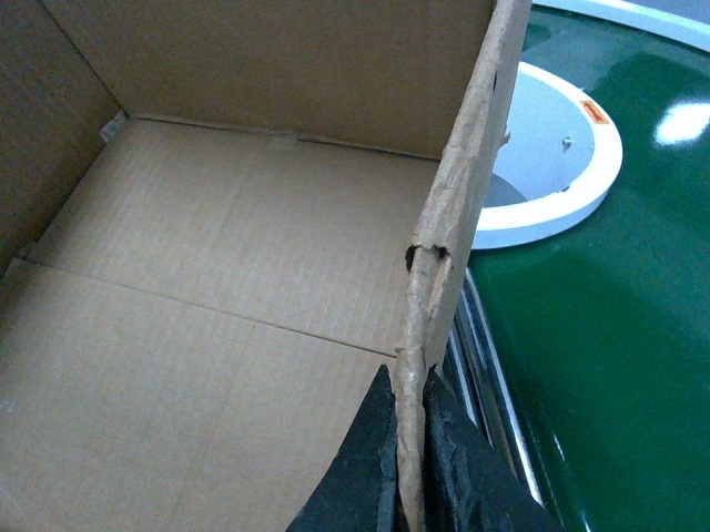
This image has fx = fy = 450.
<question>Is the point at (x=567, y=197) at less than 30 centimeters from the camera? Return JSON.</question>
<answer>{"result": false}</answer>
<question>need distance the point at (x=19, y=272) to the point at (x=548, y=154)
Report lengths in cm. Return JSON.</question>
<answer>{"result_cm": 82.2}</answer>
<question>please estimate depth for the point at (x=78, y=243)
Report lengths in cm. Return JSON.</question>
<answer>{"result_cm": 32.2}</answer>
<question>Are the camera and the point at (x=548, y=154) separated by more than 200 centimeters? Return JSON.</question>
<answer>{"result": false}</answer>
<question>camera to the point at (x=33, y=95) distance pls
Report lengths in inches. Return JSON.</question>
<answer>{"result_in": 12.0}</answer>
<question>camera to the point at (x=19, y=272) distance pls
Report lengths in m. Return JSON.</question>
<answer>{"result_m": 0.316}</answer>
